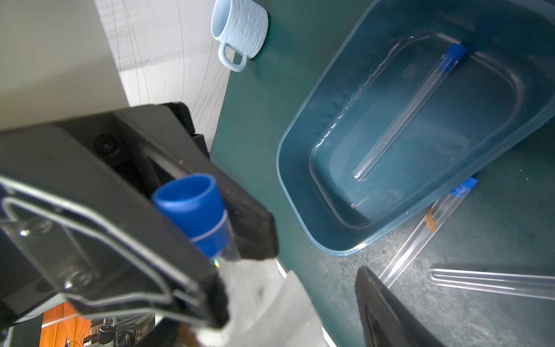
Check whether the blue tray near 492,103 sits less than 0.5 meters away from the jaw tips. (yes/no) Yes.
